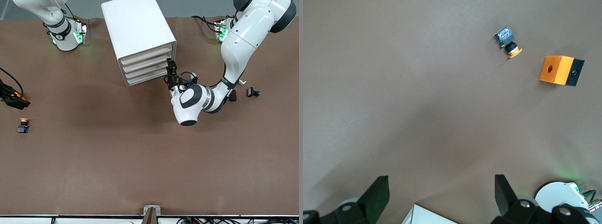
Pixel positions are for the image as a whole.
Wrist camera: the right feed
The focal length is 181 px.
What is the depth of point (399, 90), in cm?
52.2
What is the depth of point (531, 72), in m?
0.537
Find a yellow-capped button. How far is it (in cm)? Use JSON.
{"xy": [508, 43], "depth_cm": 48.1}
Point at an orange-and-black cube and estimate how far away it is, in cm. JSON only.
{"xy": [561, 70], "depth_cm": 46.6}
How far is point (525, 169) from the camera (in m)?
0.635
